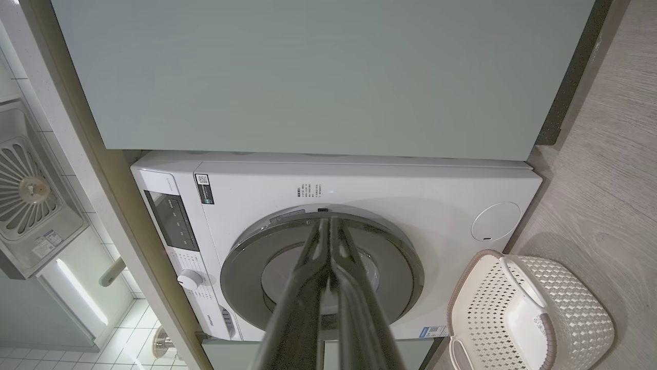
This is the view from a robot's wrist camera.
How far back from the lens is the point at (x=446, y=146)? Round it. Don't use digits. Answer: Eighteen inches
How far does the camera sit from the point at (x=482, y=118)? Round it. Don't use digits. Answer: Seventeen inches
8 inches: is the point at (x=379, y=217) farther than that from the camera? (Y/N) Answer: Y
How far back from the lens is the point at (x=552, y=218)? Round it. Don't use digits. Answer: Twenty inches
What's the distance from my viewpoint to the point at (x=379, y=203)? Round it. Don't use digits. Answer: Twenty inches
